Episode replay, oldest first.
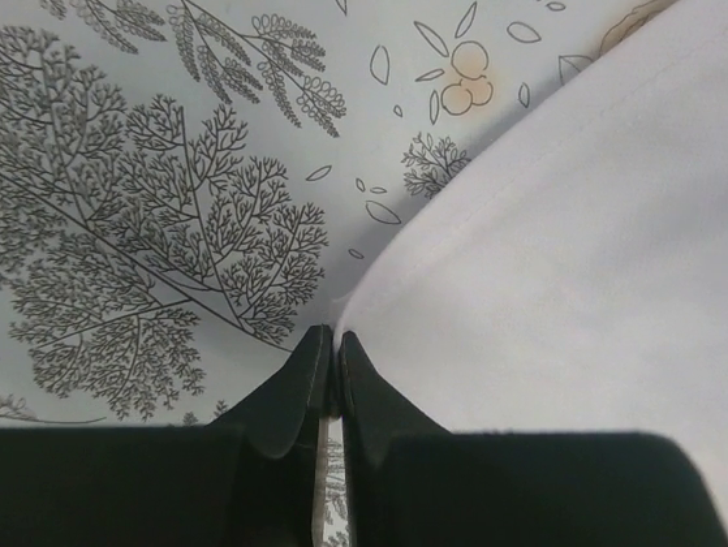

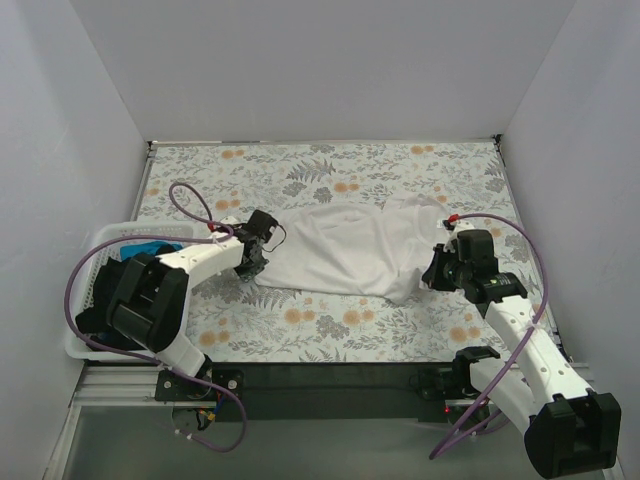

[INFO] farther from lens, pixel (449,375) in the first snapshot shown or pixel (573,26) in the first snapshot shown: pixel (449,375) in the first snapshot shown
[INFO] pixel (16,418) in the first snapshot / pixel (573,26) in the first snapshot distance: 8.0 inches
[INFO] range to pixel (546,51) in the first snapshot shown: 5.2 inches
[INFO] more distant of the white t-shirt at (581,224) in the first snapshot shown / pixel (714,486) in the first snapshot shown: pixel (714,486) in the first snapshot shown
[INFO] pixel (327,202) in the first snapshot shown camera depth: 5.6 inches
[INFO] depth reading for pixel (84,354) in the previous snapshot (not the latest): 6.1 inches
